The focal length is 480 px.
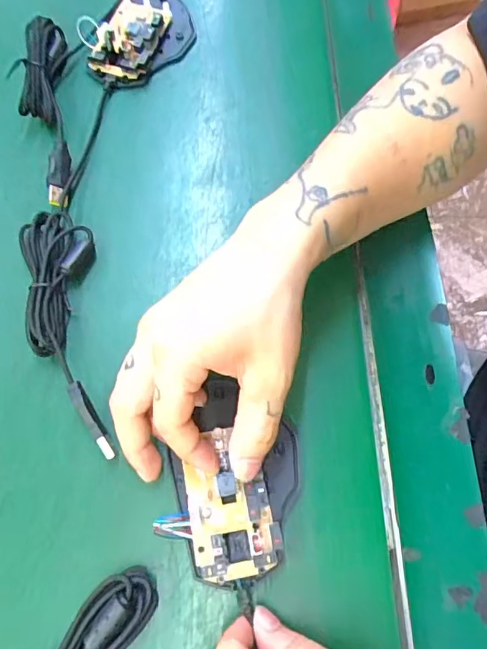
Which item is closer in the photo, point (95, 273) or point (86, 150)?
point (95, 273)

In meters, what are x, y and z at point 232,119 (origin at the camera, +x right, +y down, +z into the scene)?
(-0.009, -0.161, 0.384)

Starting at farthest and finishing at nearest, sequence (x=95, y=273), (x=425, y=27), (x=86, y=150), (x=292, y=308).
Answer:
1. (x=425, y=27)
2. (x=86, y=150)
3. (x=95, y=273)
4. (x=292, y=308)

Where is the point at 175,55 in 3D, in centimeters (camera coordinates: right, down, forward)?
(-5.6, -22.3, 40.6)

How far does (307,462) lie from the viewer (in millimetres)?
279

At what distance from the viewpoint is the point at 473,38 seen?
0.991 feet

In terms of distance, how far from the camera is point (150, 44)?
0.392m

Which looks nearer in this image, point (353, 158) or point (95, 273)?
point (353, 158)

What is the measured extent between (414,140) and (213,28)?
0.786ft

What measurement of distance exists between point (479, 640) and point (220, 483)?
0.156m

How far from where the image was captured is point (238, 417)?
23.9 centimetres

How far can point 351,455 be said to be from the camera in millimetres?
283

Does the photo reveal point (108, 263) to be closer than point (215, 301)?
No

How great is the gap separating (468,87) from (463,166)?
0.044 m

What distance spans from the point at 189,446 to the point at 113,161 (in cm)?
22.4

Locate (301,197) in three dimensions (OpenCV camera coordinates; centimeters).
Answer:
(3.1, -6.8, 25.9)

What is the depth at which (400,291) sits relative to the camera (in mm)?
321

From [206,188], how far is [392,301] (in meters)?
0.154

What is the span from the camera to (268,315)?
239mm

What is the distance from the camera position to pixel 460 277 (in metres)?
1.204

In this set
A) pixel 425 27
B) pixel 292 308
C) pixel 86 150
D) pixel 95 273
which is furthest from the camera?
pixel 425 27

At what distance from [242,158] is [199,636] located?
31.2cm

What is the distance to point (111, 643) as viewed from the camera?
0.779 ft
